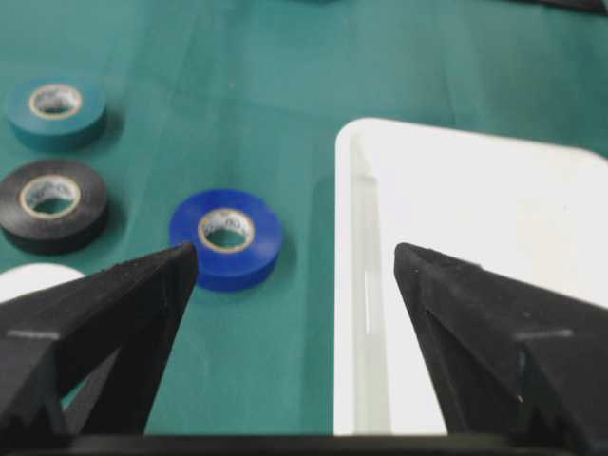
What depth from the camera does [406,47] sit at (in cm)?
60.6

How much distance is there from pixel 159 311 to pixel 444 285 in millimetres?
58

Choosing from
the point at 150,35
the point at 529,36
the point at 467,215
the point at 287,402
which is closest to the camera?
the point at 287,402

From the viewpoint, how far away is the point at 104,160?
448mm

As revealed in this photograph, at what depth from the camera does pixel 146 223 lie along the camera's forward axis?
419 millimetres

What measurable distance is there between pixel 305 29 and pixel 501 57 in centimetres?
19.9

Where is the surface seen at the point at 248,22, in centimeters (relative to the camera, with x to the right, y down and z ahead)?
(-5.0, -20.5, 58.9)

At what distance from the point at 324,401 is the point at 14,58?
14.71 inches

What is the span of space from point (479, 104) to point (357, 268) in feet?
0.78

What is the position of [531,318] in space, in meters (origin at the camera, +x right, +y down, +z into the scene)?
(0.035, 0.013, 0.094)

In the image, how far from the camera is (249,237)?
15.87 inches

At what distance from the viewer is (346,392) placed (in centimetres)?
31.5

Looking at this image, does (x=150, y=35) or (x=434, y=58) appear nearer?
(x=150, y=35)

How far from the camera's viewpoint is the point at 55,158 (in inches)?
17.33

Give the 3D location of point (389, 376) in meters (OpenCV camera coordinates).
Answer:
(0.053, 0.084, 0.372)

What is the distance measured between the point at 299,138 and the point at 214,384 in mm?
222

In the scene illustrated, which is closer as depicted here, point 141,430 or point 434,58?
point 141,430

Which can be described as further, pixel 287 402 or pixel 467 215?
pixel 467 215

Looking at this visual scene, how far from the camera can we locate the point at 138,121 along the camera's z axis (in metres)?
0.48

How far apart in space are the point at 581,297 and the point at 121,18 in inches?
17.75

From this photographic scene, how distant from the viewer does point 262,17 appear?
1.963ft

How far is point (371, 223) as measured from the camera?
449mm

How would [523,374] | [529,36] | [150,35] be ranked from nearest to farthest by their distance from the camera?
[523,374], [150,35], [529,36]
